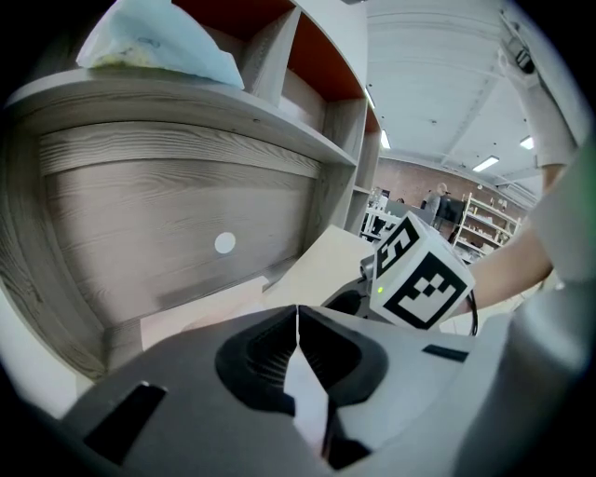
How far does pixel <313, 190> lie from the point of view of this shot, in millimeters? Estimated at 461 millimeters.
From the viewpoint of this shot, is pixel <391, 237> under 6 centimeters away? no
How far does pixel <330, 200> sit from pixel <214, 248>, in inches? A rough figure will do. ~14 inches
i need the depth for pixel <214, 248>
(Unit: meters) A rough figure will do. Somewhere near 0.27 meters.
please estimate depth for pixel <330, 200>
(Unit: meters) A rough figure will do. Around 0.43 meters.
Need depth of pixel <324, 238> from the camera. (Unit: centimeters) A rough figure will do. It's about 41 centimeters away.
